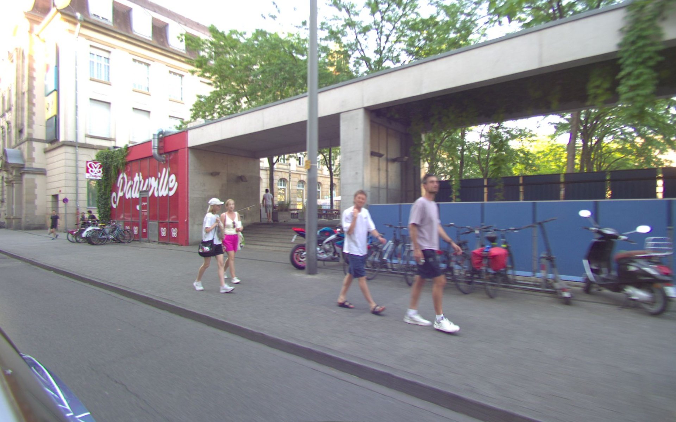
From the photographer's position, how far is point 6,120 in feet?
131

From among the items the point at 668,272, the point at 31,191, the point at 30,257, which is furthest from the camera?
the point at 31,191

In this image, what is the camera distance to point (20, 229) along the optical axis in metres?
31.4

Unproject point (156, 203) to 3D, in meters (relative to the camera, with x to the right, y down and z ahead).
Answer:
(-8.63, -0.32, 17.17)

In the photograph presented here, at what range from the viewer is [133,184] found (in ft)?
61.7

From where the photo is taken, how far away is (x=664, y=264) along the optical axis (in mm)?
4618

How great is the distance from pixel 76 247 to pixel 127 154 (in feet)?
18.0

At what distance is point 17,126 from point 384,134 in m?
40.2

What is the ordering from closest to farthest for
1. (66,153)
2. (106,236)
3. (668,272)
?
1. (668,272)
2. (106,236)
3. (66,153)

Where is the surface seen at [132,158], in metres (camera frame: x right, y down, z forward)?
(-10.65, -2.66, 18.67)

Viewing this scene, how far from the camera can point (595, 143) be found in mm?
24667

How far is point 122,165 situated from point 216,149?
23.2 ft

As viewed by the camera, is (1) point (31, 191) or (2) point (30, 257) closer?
(2) point (30, 257)

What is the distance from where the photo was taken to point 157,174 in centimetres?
1706

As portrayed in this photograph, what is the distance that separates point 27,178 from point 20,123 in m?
7.03

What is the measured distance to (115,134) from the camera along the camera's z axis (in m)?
31.6

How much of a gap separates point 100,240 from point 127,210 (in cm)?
250

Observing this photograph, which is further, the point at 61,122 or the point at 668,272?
the point at 61,122

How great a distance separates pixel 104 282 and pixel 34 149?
33.0m

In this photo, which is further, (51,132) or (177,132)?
(51,132)

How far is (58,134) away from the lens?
30039 millimetres

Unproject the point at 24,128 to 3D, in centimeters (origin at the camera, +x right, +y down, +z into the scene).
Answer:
(-2835, -729, 3232)

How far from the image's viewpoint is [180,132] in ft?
51.1
